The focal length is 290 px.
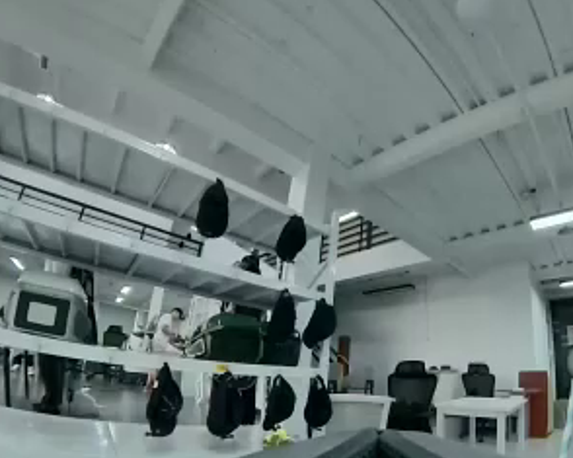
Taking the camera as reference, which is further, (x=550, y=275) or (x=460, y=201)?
(x=550, y=275)

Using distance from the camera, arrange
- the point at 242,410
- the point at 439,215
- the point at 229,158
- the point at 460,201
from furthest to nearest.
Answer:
1. the point at 229,158
2. the point at 439,215
3. the point at 460,201
4. the point at 242,410

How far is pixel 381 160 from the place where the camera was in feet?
8.44

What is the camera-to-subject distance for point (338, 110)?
2293 millimetres

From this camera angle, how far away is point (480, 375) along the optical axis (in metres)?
3.13

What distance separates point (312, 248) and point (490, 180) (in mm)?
2004

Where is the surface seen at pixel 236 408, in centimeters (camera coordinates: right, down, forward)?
(-24.4, 73.5, 111.7)

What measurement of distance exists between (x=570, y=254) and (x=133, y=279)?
18.577 ft

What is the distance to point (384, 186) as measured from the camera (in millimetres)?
3035

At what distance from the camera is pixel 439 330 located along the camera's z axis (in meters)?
4.29

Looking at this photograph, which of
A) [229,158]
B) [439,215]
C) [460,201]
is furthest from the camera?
[229,158]

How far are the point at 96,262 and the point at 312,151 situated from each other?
1841 millimetres

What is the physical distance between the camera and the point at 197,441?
1205mm

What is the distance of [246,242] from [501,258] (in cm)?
420.1

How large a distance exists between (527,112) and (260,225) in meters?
1.94

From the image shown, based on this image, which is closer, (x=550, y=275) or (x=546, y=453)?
(x=546, y=453)

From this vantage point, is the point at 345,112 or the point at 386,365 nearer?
the point at 345,112

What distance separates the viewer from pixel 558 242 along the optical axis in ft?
10.43

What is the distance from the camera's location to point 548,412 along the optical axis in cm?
252.6

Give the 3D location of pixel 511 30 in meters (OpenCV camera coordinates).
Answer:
(1.245, -1.310, 1.346)

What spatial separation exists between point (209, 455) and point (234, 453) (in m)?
0.11

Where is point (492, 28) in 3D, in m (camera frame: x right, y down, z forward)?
(1.121, -1.294, 1.381)

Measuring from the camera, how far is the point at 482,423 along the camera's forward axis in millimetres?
3005
